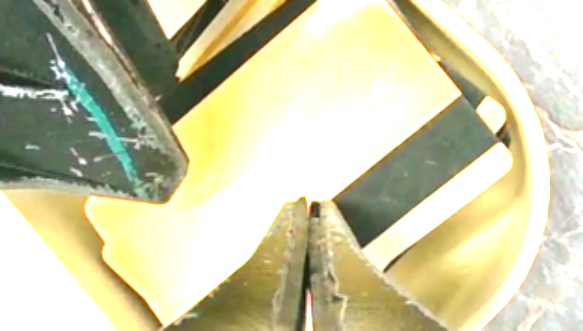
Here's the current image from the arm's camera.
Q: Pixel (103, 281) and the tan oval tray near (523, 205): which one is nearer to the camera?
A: the tan oval tray near (523, 205)
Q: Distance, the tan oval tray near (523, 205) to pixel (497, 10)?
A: 5.9 centimeters
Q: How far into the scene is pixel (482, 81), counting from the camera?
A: 14.5 centimeters
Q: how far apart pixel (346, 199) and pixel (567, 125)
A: 6.2 centimeters
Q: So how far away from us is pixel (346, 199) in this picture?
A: 15.3 centimeters
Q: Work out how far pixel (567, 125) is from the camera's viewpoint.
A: 17.2 centimeters
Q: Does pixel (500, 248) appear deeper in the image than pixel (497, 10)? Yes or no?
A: no
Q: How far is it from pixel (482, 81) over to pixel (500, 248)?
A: 3.5 centimeters
